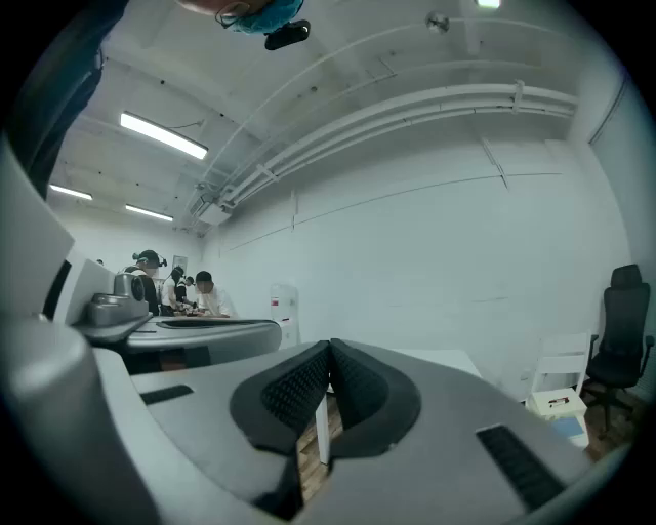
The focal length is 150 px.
> Depth to pixel 449,306, please. In m, please. Use a full sentence.
From the viewpoint of this photo, pixel 449,306 is 1.04 metres away.
> Depth to pixel 439,300, please. In m, please. Use a full sentence.
From the viewpoint of this photo, pixel 439,300 is 1.09 metres away.
> Depth to pixel 288,322, please. In m, please. Use a full sentence.
From the viewpoint of this photo, pixel 288,322 is 1.73 metres away.
> Depth to pixel 338,317, please. In m, please. Use a full sentence.
From the viewpoint of this photo, pixel 338,317 is 1.54 metres away.
